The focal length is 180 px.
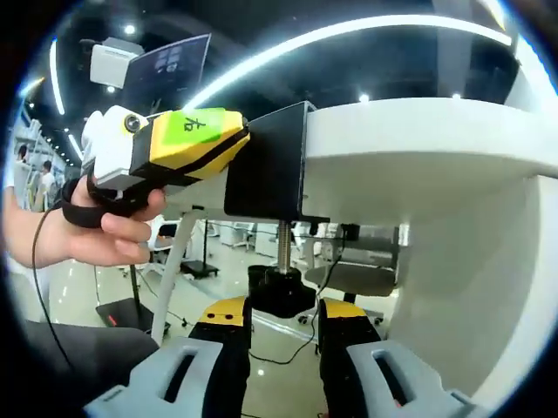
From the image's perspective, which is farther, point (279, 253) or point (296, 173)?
point (279, 253)

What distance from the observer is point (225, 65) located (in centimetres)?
213.6

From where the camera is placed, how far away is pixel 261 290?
0.10m

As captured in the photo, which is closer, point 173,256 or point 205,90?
point 173,256

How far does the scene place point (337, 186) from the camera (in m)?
0.11

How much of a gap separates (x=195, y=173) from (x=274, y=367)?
0.91 m

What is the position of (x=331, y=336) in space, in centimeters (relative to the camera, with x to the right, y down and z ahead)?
(1.9, 5.4, 6.3)

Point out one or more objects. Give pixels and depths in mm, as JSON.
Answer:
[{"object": "black bracket", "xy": [270, 161], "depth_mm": 80}, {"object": "black knob", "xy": [281, 292], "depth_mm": 95}, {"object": "white table", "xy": [418, 148], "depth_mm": 49}]

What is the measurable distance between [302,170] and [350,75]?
119.81 inches

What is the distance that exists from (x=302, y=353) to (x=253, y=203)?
994 mm

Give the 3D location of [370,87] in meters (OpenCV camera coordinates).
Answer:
(1.327, -1.982, 2.258)

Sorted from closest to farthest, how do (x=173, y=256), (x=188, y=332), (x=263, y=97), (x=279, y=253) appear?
(x=279, y=253), (x=173, y=256), (x=188, y=332), (x=263, y=97)

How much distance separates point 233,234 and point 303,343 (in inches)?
112.35

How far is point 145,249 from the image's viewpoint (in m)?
0.13

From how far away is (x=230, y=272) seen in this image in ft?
6.62

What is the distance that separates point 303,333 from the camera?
3.078 ft

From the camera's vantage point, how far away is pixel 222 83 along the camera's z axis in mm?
2152

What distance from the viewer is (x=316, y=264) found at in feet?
3.56
